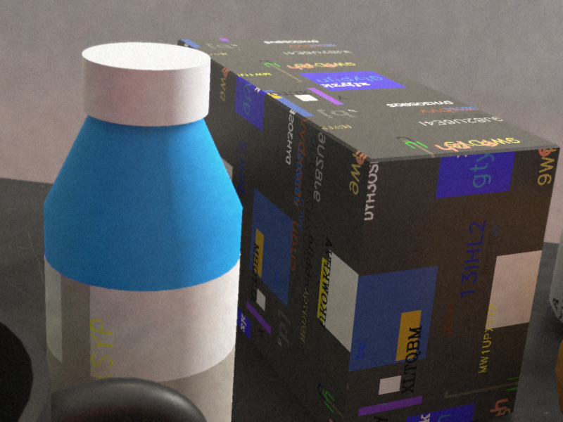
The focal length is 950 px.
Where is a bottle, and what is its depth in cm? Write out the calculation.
Pixel: (144, 232)
Endpoints: (45, 224), (240, 235)
Span in pixels = sqrt((240 - 45)**2 + (235 - 224)**2) = 195 px
True span ~ 4.7 cm
Distance from the camera = focal length * true span / span in pixels = 950 * 4.7 / 195 = 22.9 cm
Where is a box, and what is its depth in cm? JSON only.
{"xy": [378, 231], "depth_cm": 26.8}
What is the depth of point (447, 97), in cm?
33.2
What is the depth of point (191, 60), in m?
0.224
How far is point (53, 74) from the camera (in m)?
0.650
